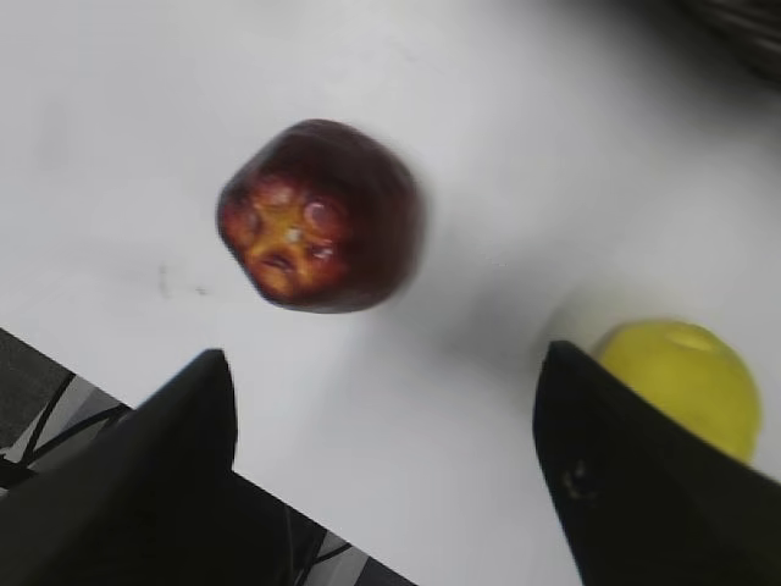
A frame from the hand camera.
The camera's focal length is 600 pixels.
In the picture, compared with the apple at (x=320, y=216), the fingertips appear lower.
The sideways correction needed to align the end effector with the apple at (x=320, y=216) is 0.8 inches to the left.
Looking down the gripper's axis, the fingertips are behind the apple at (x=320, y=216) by 3.1 inches.
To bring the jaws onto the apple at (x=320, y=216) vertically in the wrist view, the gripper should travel 0.4 inches up.
